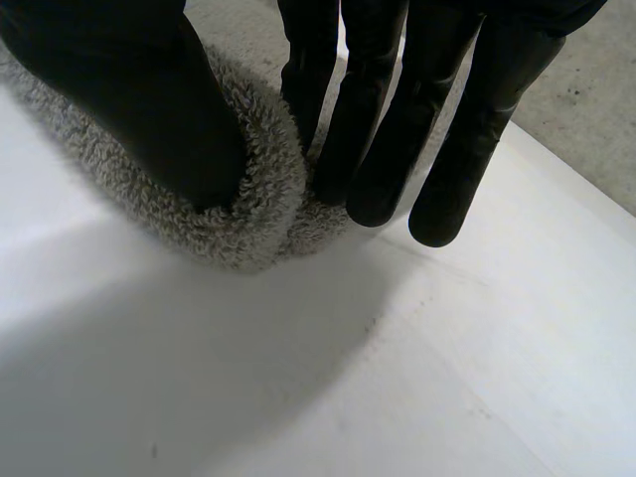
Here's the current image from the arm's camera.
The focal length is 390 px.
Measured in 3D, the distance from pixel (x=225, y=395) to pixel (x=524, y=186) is 0.354 meters.
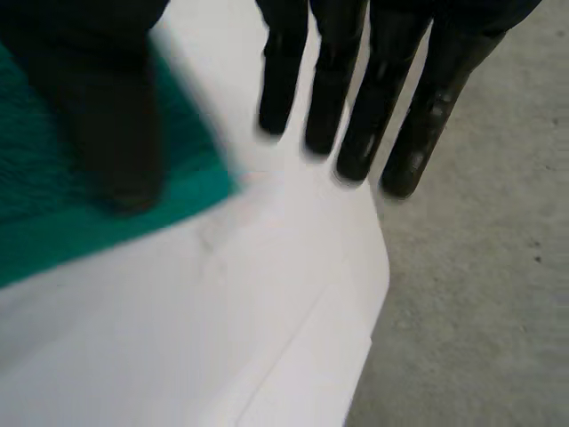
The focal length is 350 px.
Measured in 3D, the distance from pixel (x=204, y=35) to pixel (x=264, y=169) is 0.110 meters.
